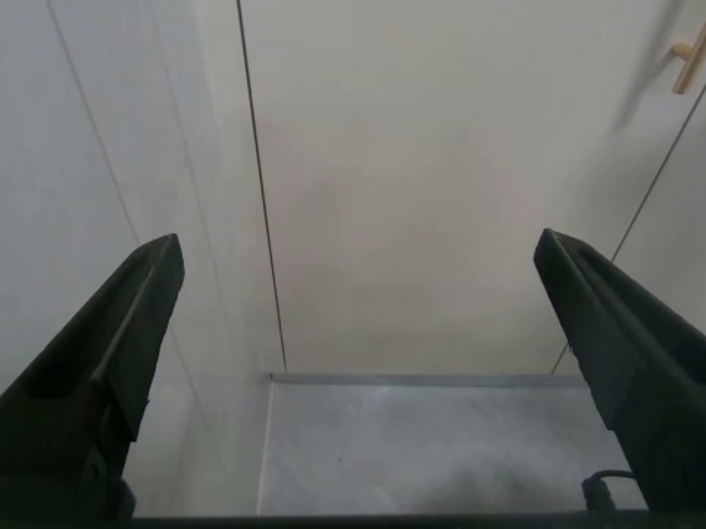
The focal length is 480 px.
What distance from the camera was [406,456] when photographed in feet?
2.464

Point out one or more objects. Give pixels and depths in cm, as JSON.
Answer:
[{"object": "floor", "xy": [415, 441], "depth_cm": 76.7}]

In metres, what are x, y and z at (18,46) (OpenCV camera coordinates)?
(-0.111, -0.073, 0.153)

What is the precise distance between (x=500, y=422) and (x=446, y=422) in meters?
0.090

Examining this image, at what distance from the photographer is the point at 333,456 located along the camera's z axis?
0.743m

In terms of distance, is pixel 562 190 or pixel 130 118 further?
pixel 562 190

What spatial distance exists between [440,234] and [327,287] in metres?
0.152

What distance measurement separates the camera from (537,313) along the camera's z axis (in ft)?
2.105

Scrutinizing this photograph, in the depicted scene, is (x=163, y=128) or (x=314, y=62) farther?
(x=314, y=62)

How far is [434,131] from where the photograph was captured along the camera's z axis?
0.452m

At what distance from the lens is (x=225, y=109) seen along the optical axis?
0.426 metres

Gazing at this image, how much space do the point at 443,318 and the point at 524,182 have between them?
0.217 m

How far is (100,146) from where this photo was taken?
0.207 meters

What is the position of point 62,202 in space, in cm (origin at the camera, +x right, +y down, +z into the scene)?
(-11.4, -2.5, 18.1)

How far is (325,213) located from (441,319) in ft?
0.762

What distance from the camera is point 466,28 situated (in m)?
0.382

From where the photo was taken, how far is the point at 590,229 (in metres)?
0.544

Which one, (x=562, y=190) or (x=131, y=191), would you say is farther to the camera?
(x=562, y=190)
